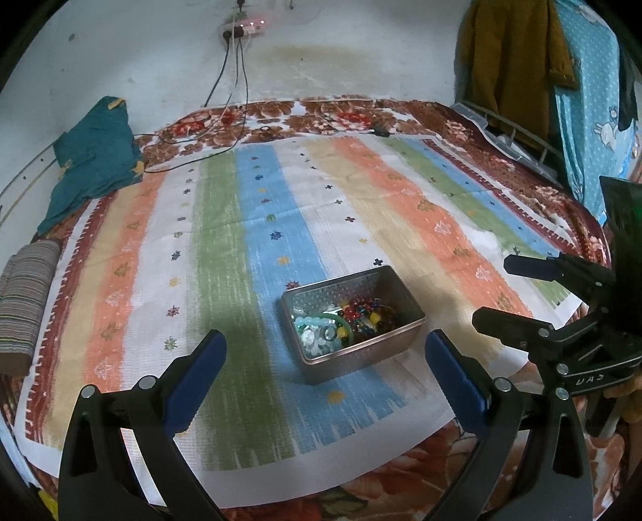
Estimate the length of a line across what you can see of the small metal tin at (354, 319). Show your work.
True size: about 11.1 cm
Opposite edges: (340, 277), (369, 365)
Apparent size = sqrt((369 - 340)^2 + (365 - 277)^2) = 93 px
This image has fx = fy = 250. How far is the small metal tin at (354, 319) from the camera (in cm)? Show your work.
Depth = focal length * true size / apparent size = 250 * 11.1 / 93 = 29.8 cm
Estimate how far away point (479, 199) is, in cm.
58.3
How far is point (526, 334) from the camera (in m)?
0.097
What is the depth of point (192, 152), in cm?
69.1
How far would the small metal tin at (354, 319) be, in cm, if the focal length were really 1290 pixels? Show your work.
Depth = focal length * true size / apparent size = 1290 * 11.1 / 93 = 154.0 cm
